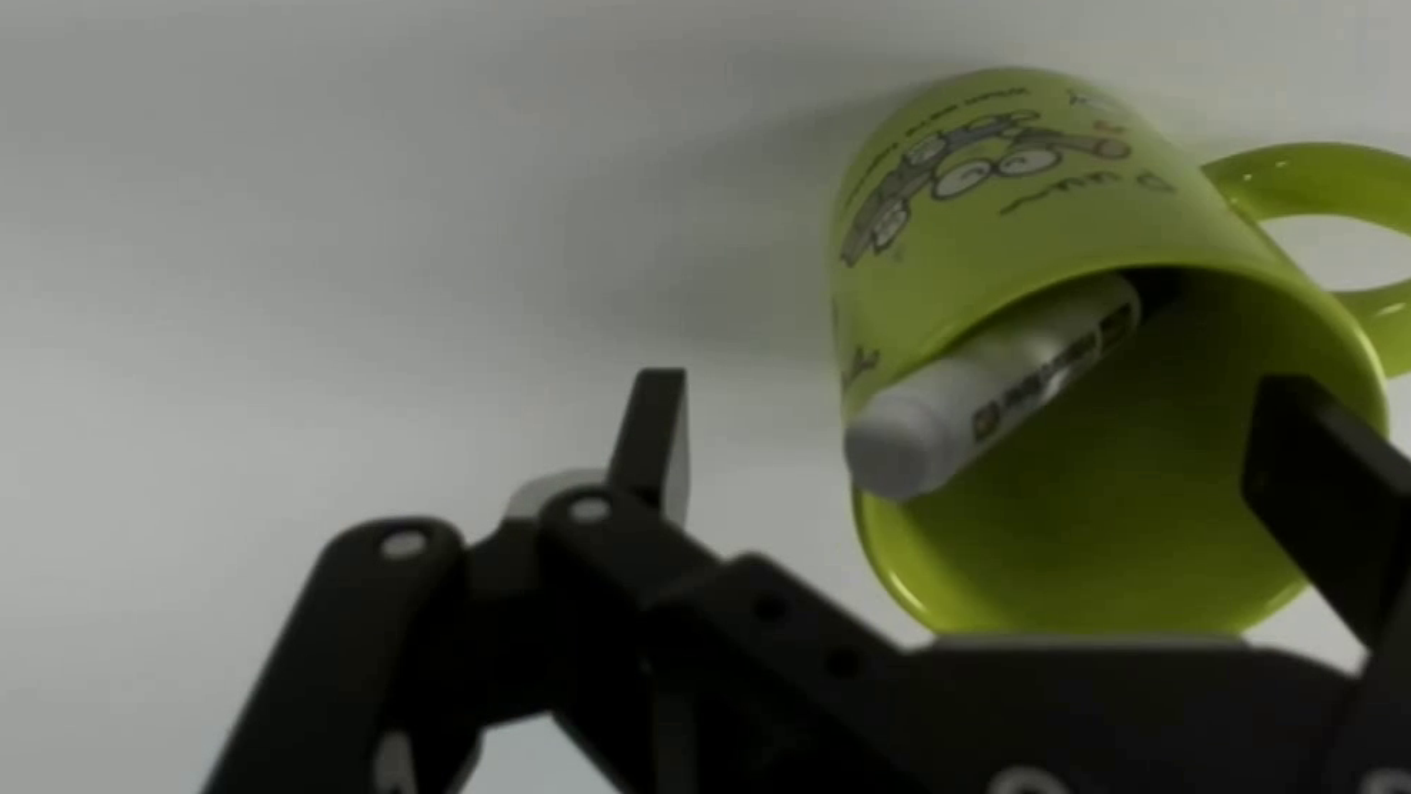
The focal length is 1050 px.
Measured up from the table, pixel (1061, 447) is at 4.6 centimeters.
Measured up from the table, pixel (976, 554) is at 7.7 centimeters.
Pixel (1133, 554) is 7.7 centimeters above the table.
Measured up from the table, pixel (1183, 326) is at 3.8 centimeters.
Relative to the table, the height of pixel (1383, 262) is 0.0 centimeters.
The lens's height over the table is 22.7 centimeters.
